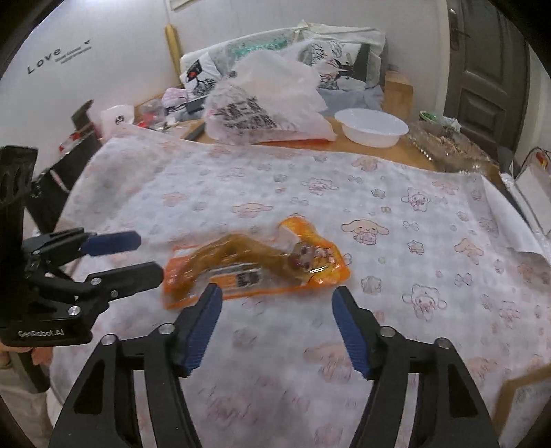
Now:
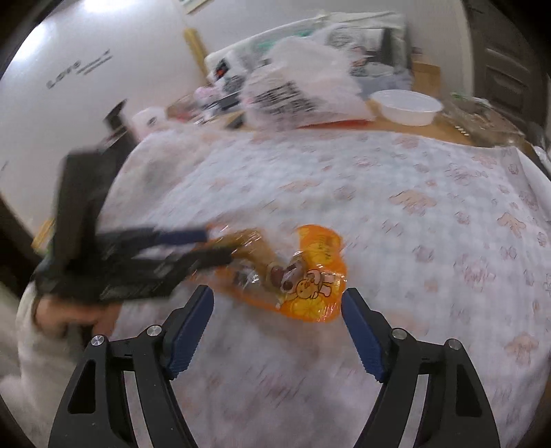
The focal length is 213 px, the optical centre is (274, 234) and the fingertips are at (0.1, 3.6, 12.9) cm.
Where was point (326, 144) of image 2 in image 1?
[283, 164]
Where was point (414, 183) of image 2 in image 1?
[369, 209]
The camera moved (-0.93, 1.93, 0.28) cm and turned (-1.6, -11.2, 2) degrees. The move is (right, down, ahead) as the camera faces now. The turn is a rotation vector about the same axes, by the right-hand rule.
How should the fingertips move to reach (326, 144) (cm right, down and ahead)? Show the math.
Match in image 1: (283, 164)
Lens distortion: too large to triangulate
Estimated depth ~ 29.1 cm
Right of the camera ~ 7.7 cm
Down from the camera ~ -13.4 cm
From the fingertips = (right, down, depth) - fingertips = (7.7, -13.4, 29.1) - (0.1, 3.6, 12.9) = (7.6, -17.0, 16.2) cm
Between the fingers? no
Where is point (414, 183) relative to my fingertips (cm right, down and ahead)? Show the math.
Match in image 1: (369, 209)
Lens distortion: too large to triangulate
Estimated depth ~ 19.5 cm
Right of the camera ~ 15.7 cm
Down from the camera ~ -5.7 cm
From the fingertips = (right, down, depth) - fingertips = (15.7, -5.7, 19.5) - (0.1, 3.6, 12.9) = (15.6, -9.3, 6.6) cm
Between the fingers? no
